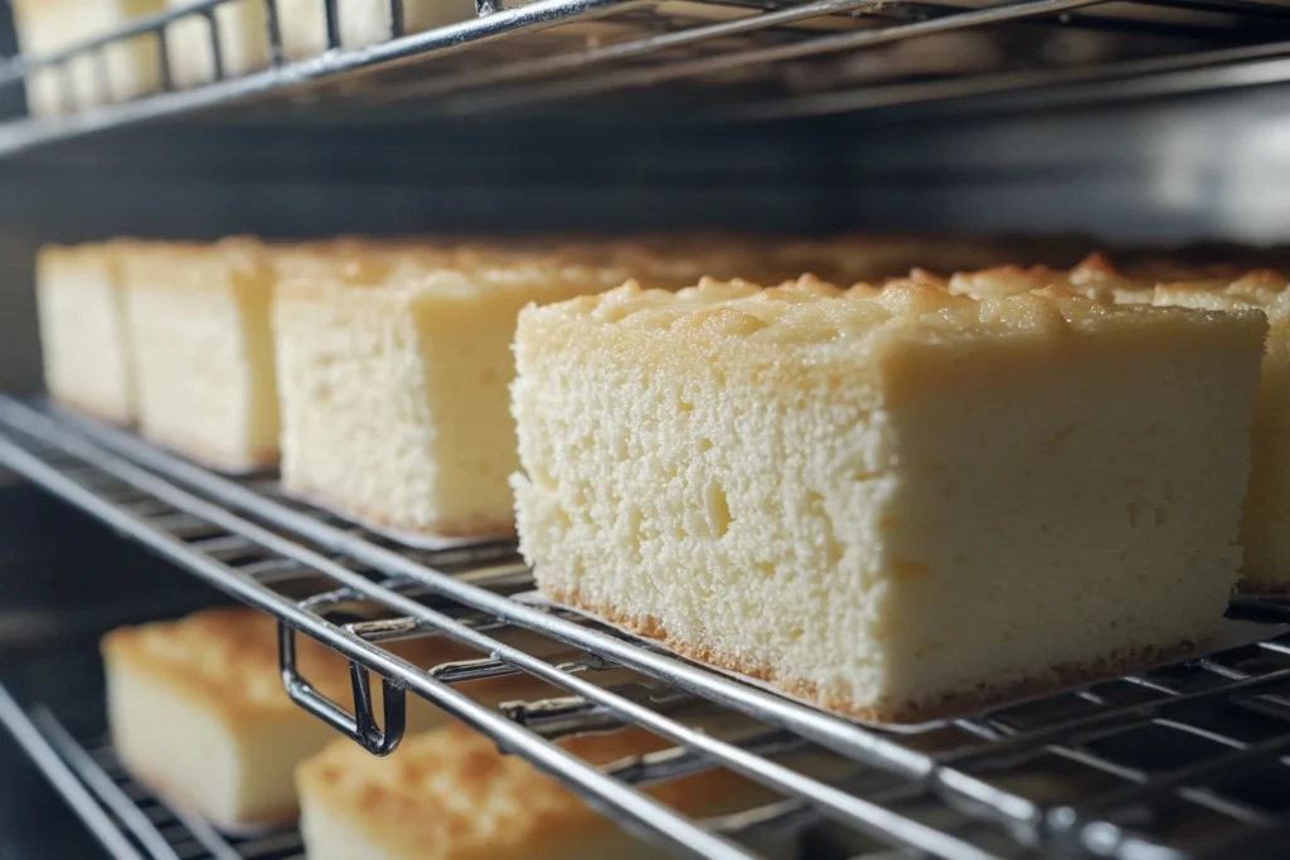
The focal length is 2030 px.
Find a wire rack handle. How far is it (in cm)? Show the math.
Pixel: (336, 712)
Edges: (277, 656), (403, 737)
Size in pixels = sqrt((403 - 277)^2 + (737 - 656)^2) = 150 px
Real size ≈ 2.6 cm
Distance from the camera = focal length * real size / size in pixels = 2030 * 2.6 / 150 = 35.2 cm
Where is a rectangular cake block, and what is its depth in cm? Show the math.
Pixel: (884, 484)
Edges: (524, 463), (1241, 494)
Size in pixels = sqrt((1241 - 524)^2 + (494 - 463)^2) = 718 px
Real size ≈ 10.9 cm
Distance from the camera = focal length * real size / size in pixels = 2030 * 10.9 / 718 = 30.8 cm
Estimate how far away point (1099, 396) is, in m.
0.30
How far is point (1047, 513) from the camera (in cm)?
30.3
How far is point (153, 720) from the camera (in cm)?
55.0
